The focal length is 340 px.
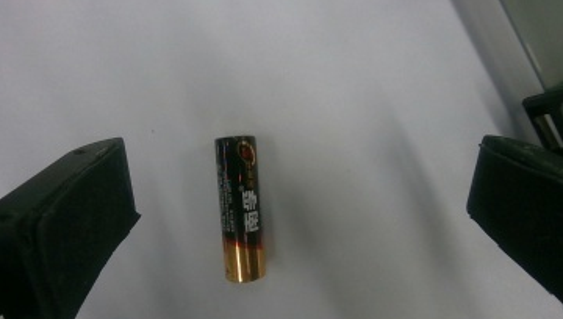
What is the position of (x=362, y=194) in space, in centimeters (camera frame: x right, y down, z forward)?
(2.9, 1.3, 12.3)

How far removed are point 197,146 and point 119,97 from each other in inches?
1.36

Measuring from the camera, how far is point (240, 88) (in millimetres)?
123

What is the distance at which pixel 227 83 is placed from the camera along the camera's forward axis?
0.12 metres

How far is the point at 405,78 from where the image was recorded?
121mm

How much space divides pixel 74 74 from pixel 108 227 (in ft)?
0.26

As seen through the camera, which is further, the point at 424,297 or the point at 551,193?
the point at 424,297

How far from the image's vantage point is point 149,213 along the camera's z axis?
0.13 metres

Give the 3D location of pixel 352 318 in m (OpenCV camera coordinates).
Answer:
(0.026, 0.058, 0.126)

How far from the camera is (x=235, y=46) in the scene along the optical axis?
0.12 meters

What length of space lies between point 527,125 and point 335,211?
7.4 centimetres

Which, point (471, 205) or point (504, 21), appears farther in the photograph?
point (504, 21)

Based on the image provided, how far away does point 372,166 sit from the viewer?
123 mm

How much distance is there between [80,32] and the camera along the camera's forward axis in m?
0.12

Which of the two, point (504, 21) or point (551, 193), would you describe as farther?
point (504, 21)

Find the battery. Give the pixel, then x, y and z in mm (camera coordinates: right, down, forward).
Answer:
[243,207], at (-13, 16, 112)

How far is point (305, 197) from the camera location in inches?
4.88
